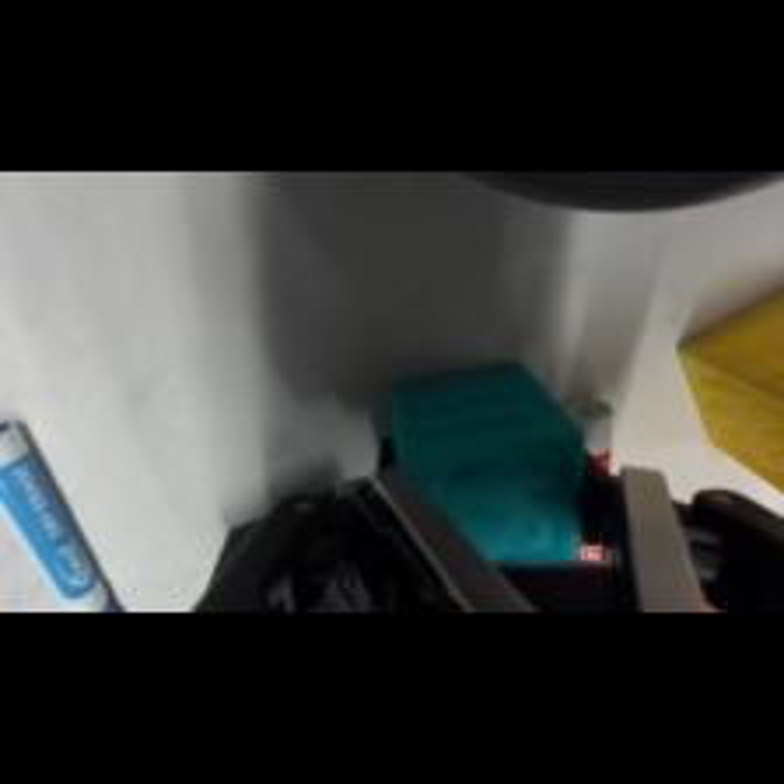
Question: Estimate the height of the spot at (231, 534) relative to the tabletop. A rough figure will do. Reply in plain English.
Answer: The spot at (231, 534) is 0 cm above the tabletop.

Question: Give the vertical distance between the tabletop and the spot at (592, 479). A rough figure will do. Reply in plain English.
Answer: Relative to the tabletop, the height of the spot at (592, 479) is 5 cm.

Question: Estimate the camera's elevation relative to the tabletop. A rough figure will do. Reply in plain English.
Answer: The lens's height over the tabletop is 16 cm.

